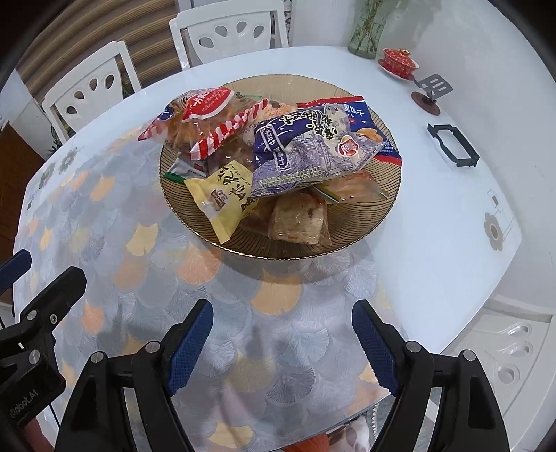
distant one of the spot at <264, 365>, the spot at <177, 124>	the spot at <264, 365>
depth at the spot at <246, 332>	8.3 inches
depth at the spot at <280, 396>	7.5 inches
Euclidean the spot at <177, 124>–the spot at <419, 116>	19.8 inches
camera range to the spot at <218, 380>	7.7 inches
